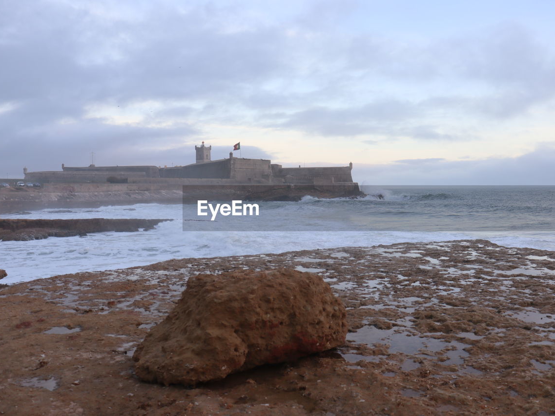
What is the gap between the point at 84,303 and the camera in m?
5.17

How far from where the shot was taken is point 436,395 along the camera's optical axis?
2704mm

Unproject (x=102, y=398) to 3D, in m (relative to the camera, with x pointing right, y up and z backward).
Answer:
(-1.13, -1.23, -2.66)

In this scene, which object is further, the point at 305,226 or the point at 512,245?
the point at 305,226

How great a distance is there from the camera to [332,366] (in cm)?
325

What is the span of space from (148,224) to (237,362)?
1187cm

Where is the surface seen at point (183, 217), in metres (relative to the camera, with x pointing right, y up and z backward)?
(-4.84, -0.51, -21.36)

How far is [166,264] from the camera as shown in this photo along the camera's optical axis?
26.0ft

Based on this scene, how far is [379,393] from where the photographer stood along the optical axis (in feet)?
8.96

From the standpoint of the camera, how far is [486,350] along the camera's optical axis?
3.55 metres

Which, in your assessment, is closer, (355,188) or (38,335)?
(38,335)

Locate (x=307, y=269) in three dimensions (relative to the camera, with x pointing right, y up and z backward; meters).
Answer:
(0.52, -1.08, -7.21)

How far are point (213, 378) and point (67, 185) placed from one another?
3441cm

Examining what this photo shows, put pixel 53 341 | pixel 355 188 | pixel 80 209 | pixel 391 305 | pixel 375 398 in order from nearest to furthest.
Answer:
pixel 375 398 < pixel 53 341 < pixel 391 305 < pixel 80 209 < pixel 355 188

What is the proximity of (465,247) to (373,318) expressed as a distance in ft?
20.1

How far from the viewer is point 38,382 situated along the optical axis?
290cm

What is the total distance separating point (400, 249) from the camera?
9.45 metres

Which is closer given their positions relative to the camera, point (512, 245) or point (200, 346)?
point (200, 346)

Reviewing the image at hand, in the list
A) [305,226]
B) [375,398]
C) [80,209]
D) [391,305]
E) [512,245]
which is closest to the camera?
[375,398]

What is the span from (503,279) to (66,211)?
79.2 feet

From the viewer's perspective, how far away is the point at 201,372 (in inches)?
114

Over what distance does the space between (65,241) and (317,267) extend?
725 cm

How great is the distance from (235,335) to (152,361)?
61cm
